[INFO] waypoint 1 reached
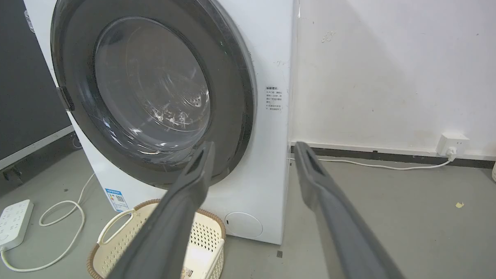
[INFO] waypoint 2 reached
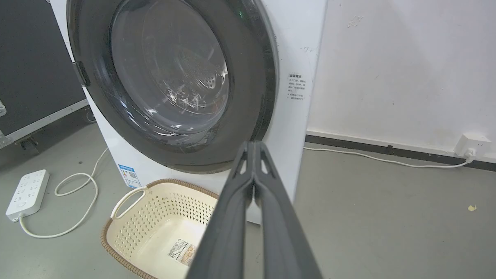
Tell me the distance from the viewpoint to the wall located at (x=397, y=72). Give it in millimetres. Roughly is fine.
747
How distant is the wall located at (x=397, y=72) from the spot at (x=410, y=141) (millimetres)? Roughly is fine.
330
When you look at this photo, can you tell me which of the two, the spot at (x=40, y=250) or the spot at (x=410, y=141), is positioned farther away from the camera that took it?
spot at (x=410, y=141)
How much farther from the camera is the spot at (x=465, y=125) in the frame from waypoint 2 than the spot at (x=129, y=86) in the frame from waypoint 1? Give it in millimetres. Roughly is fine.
261
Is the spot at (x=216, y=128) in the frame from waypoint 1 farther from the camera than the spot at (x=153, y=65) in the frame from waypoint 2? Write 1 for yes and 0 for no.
0
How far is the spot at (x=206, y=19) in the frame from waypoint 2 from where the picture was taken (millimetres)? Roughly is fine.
343
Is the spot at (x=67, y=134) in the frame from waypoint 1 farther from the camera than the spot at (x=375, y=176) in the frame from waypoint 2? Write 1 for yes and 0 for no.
1
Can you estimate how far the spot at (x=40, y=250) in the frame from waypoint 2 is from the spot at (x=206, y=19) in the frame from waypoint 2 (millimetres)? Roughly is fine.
830
